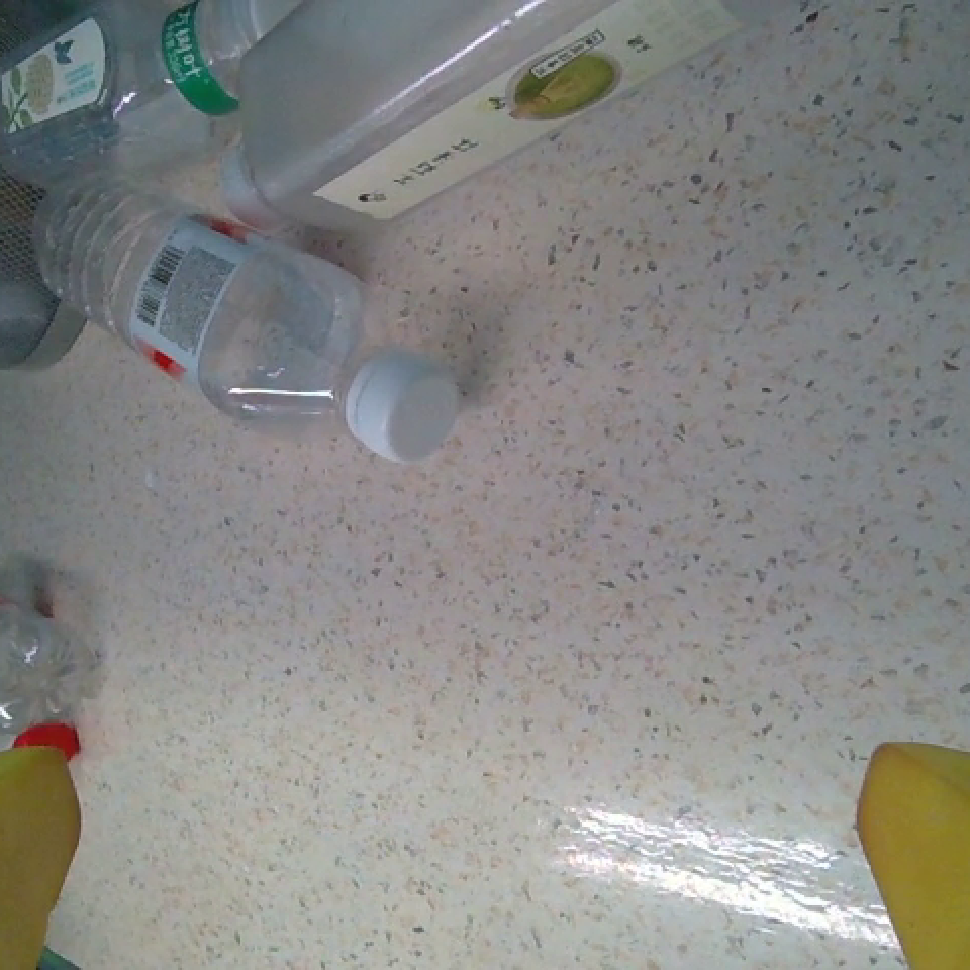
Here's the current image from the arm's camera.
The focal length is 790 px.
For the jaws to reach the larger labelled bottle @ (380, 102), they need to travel 2.1 cm left, 7.3 cm up and 16.5 cm forward.
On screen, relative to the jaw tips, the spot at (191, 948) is lower.
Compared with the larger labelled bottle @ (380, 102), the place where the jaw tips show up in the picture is lower.
